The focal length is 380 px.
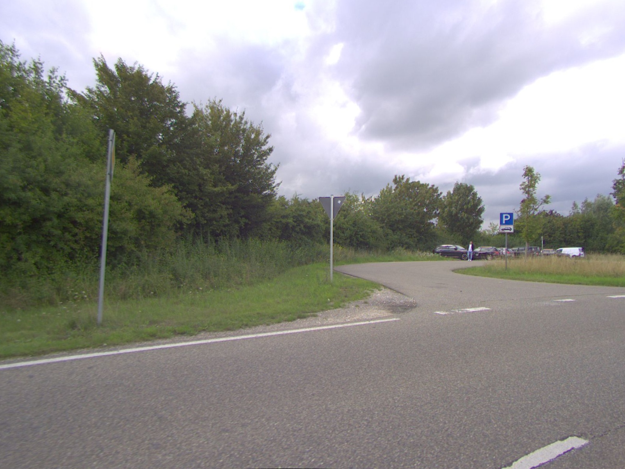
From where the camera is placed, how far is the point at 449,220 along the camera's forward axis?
60.7 m

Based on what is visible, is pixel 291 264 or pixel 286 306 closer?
pixel 286 306

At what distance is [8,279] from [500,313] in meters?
10.3

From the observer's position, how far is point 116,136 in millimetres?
13371

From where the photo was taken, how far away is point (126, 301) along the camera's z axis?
8.48 metres

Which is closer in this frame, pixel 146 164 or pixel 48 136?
pixel 48 136

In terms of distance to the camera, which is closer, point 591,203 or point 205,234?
point 205,234

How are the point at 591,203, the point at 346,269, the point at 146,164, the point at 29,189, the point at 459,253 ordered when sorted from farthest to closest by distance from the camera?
the point at 591,203 → the point at 459,253 → the point at 346,269 → the point at 146,164 → the point at 29,189

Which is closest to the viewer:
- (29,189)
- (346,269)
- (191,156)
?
(29,189)

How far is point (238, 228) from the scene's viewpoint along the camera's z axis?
22.2m

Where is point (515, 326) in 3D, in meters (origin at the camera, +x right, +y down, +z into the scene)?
(3.36, 1.45, 6.54)

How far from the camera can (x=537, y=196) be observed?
2240 centimetres

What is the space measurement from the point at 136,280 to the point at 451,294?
792 centimetres

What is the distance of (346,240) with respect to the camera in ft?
111

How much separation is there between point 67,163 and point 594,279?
18.1 m

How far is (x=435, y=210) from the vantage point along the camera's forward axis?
51.0 metres

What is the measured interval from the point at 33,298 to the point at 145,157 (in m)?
7.39

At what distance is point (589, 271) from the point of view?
17277 millimetres

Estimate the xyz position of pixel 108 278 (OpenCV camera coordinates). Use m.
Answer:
(-5.37, 1.11, 9.83)

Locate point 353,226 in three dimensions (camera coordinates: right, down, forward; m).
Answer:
(3.53, -0.64, 33.58)

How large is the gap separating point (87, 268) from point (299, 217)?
16.6 meters

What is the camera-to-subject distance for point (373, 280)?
12.6 metres

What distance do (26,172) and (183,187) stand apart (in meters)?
8.25
